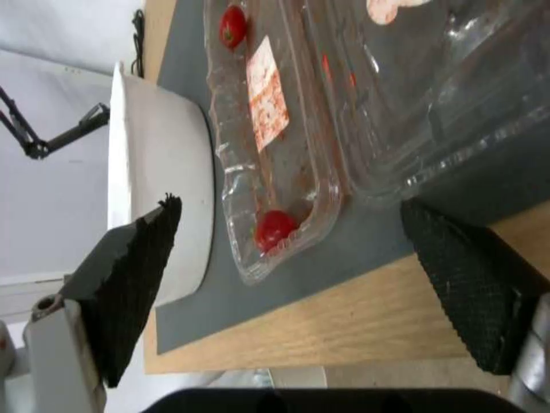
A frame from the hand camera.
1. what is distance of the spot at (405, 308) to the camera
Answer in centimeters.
13.4
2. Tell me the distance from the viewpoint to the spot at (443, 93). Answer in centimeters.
11.8
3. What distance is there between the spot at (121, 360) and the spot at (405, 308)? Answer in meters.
0.121
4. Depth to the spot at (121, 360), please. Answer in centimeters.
7.9
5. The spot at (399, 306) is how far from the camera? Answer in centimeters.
13.7
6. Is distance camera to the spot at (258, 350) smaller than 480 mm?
yes
